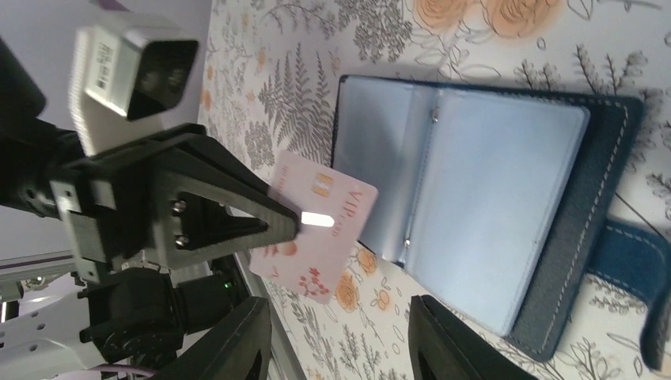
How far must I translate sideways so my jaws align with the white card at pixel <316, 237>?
Left: 15 mm.
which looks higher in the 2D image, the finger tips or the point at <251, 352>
The finger tips.
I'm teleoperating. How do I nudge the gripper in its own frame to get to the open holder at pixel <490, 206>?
Right: 61 mm, up: 6 mm, forward: 55 mm.
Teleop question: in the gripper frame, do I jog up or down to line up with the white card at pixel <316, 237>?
Down.
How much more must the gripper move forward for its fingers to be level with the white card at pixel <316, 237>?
87 mm.
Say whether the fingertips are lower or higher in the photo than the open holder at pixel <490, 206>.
Lower.
